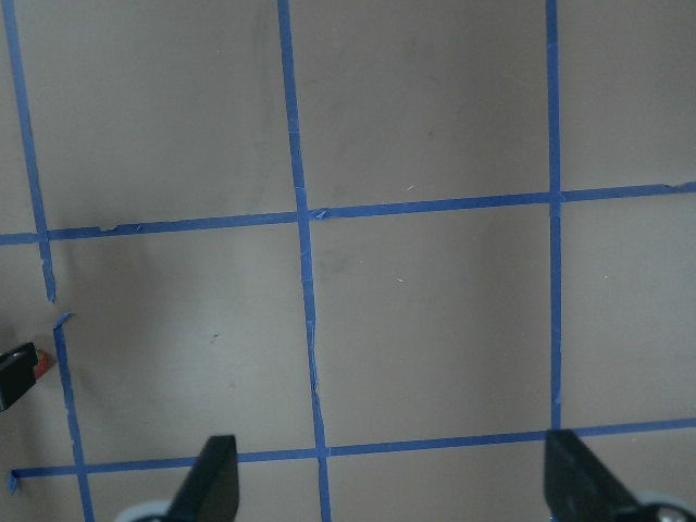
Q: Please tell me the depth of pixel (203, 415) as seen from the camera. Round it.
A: 50 cm
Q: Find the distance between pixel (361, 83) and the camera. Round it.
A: 45 cm
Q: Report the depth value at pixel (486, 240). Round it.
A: 48 cm
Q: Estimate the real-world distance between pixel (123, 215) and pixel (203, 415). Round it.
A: 21 cm
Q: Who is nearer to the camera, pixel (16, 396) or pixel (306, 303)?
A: Pixel (16, 396)
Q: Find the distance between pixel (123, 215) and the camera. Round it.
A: 47 cm
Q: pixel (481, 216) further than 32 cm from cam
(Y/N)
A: Y
